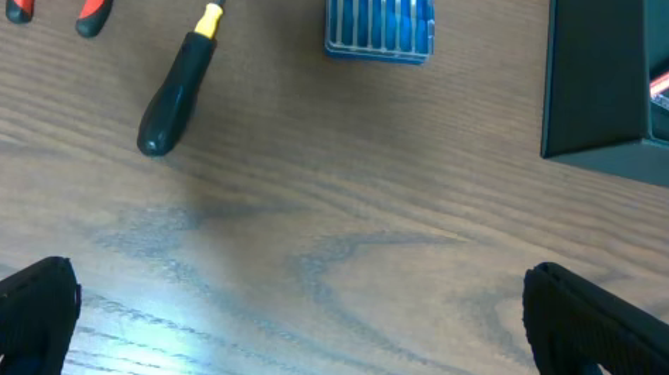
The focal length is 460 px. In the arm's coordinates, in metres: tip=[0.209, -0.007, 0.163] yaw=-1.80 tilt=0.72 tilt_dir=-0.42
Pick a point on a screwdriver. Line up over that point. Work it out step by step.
Screwdriver: pixel (165, 117)
Spot straight below the gripper: (250, 254)
Error right in the picture ≈ -0.052 m
Error up in the picture ≈ 0.074 m
Picture right, in the arm's axes = (cos(yaw), sin(yaw)) = (cos(-1.80), sin(-1.80)) = (-0.227, -0.974)
Picture up, in the arm's axes = (-sin(yaw), cos(yaw)) = (0.974, -0.227)
Move = error right × picture right + error up × picture up = -0.052 × (-0.227, -0.974) + 0.074 × (0.974, -0.227) = (0.084, 0.034) m
New position = tip + move = (0.209, -0.007) + (0.084, 0.034) = (0.293, 0.027) m
Distance to move = √(0.084² + 0.034²) = 0.091 m
Lined up to begin with (within 0.02 m)? 0.091 ≥ 0.02, so no
